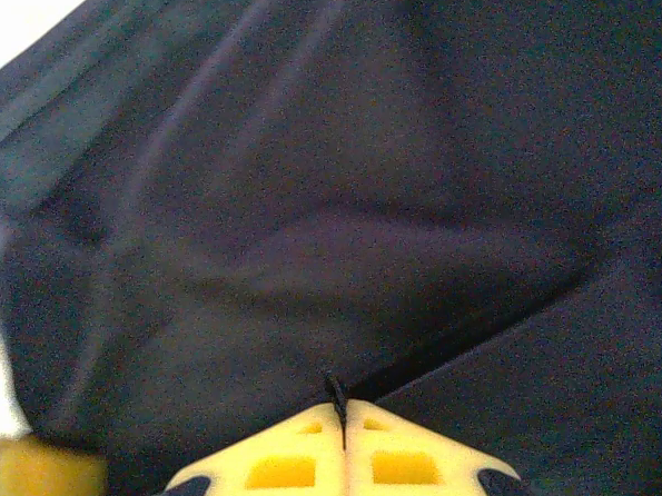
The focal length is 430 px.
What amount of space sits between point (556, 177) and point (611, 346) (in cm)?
5.2

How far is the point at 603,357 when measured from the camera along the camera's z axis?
120 mm

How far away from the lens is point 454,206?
138mm

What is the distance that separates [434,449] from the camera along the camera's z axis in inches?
2.73

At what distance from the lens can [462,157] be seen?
5.45 inches

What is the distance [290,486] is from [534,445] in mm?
84

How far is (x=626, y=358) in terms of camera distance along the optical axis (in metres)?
0.12

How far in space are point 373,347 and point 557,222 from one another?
7.0 centimetres

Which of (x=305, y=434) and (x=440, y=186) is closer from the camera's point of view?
(x=305, y=434)

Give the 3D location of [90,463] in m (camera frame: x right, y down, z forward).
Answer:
(-0.084, 0.075, 0.149)

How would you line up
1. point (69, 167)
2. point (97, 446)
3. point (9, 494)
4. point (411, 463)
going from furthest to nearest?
point (69, 167) → point (97, 446) → point (9, 494) → point (411, 463)

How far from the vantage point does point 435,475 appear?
0.07 metres

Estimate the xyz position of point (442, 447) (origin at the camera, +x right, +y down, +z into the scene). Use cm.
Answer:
(1.8, 3.3, 7.0)

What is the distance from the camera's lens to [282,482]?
0.237ft

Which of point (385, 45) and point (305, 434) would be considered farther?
point (385, 45)

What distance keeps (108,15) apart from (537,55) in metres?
0.18

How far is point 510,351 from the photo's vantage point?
125mm

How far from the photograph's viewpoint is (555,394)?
0.12 m

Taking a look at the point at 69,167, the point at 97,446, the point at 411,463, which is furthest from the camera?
the point at 69,167

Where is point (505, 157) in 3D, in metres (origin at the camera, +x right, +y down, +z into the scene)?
(0.055, -0.029, 0.136)

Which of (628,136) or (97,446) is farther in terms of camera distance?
(97,446)

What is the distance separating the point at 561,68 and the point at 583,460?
116 mm

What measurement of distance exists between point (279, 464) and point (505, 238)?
9.5 cm
